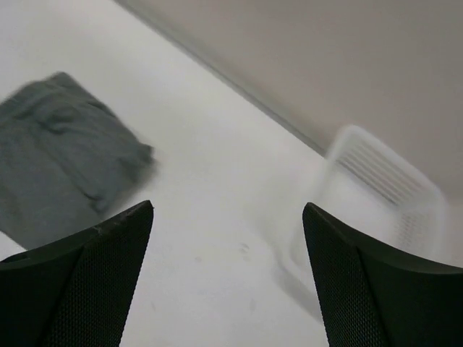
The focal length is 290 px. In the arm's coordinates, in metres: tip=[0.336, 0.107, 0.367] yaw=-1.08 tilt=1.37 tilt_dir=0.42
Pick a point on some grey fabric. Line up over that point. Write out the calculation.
Grey fabric: pixel (71, 158)
Where the gripper would land: (162, 282)
Error right in the image ≈ -0.171 m
Error up in the image ≈ 0.178 m
Image right, in the arm's axes = (cos(yaw), sin(yaw)) = (cos(-1.08), sin(-1.08)) = (0.471, -0.882)
Image up, in the arm's axes = (-sin(yaw), cos(yaw)) = (0.882, 0.471)
Move = error right × image right + error up × image up = -0.171 × (0.471, -0.882) + 0.178 × (0.882, 0.471) = (0.076, 0.235) m
New position = tip + move = (0.336, 0.107) + (0.076, 0.235) = (0.412, 0.342) m
Length of the move = √(0.076² + 0.235²) = 0.247 m
Lined up before the move (within 0.02 m)? 0.247 ≥ 0.02, so no
